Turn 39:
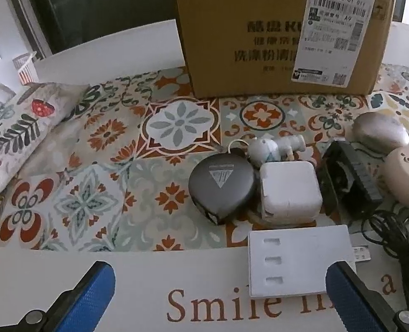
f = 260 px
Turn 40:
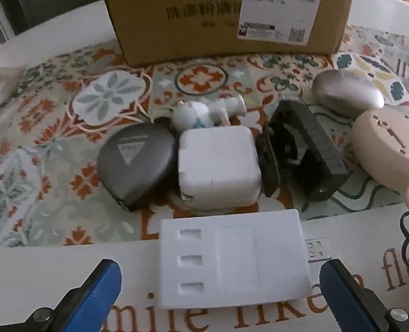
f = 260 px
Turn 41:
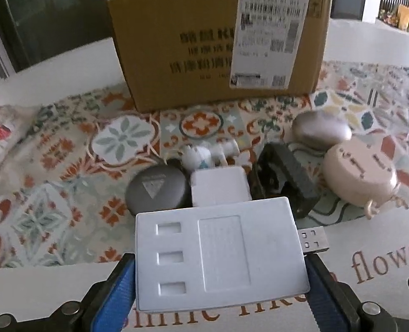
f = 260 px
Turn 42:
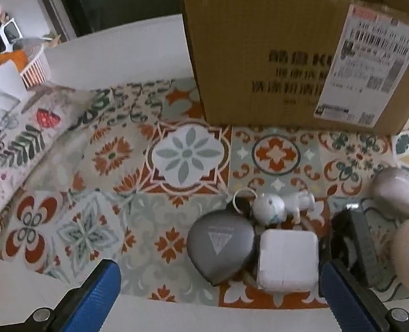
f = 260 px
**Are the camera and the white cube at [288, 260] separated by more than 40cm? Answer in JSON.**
{"value": false}

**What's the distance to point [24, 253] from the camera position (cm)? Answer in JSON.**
{"value_cm": 23.0}

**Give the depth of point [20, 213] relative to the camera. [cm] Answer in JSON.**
{"value_cm": 26.4}

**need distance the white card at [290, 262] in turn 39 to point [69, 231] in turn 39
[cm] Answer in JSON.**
{"value_cm": 19.8}

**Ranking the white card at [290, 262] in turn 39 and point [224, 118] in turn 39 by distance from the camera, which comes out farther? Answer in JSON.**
{"value": "point [224, 118] in turn 39"}

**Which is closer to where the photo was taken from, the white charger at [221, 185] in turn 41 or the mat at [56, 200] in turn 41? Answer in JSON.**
{"value": "white charger"}

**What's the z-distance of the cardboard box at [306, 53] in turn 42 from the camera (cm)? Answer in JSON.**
{"value_cm": 19.3}

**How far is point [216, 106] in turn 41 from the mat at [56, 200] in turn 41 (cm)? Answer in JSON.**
{"value_cm": 21.3}

